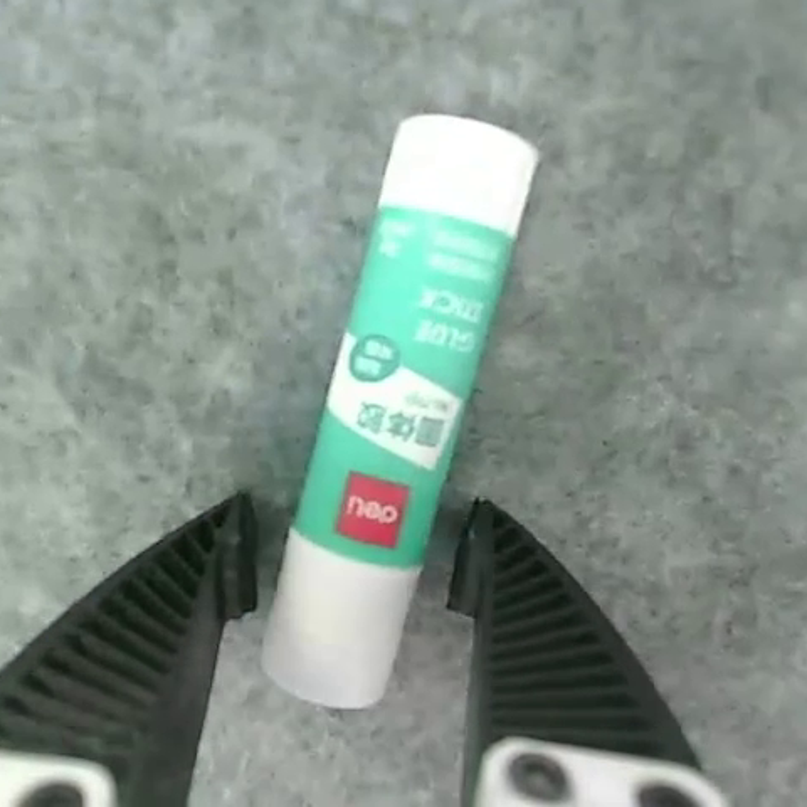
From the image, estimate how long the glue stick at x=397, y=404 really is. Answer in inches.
3.4 inches
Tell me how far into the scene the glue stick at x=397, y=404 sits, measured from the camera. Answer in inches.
4.2 inches
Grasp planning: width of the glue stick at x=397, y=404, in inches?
0.8 inches
